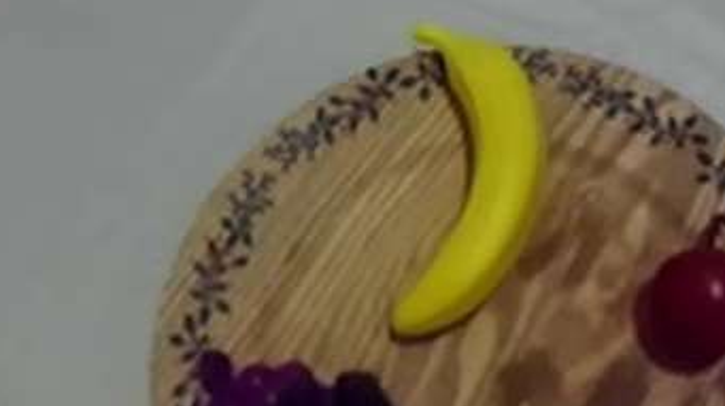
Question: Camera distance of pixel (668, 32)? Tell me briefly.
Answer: 17.1 in or so.

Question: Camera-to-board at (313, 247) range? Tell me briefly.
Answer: The board at (313, 247) sits about 15.9 in away.

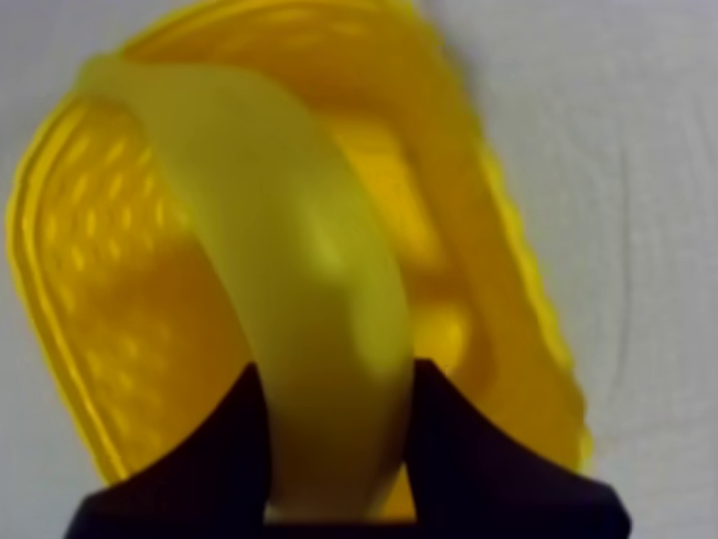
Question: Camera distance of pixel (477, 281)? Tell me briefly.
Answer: 10.6 in or so.

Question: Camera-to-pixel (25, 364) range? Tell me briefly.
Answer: Pixel (25, 364) sits about 13.6 in away.

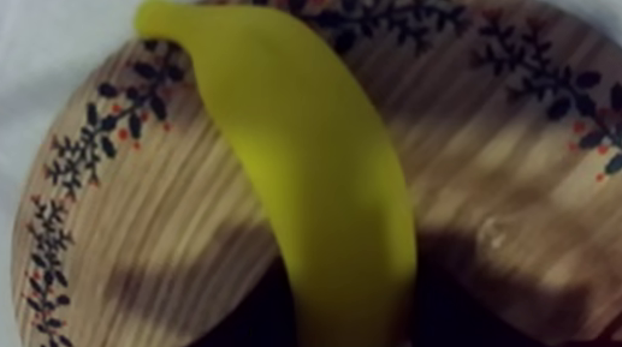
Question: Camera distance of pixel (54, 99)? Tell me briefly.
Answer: 6.6 in or so.

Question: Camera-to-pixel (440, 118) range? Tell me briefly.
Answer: Pixel (440, 118) sits about 5.3 in away.

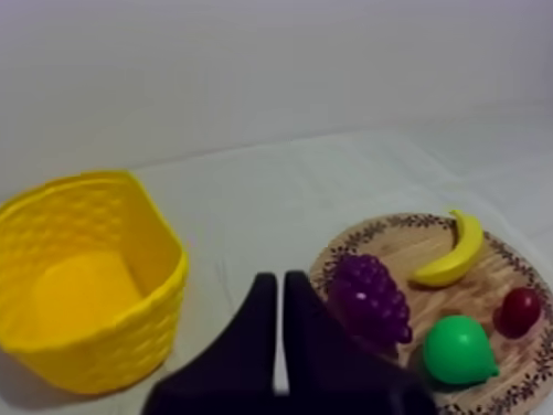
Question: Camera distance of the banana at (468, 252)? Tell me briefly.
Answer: 19.5 in or so.

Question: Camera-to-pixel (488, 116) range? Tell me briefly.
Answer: Pixel (488, 116) sits about 37.2 in away.

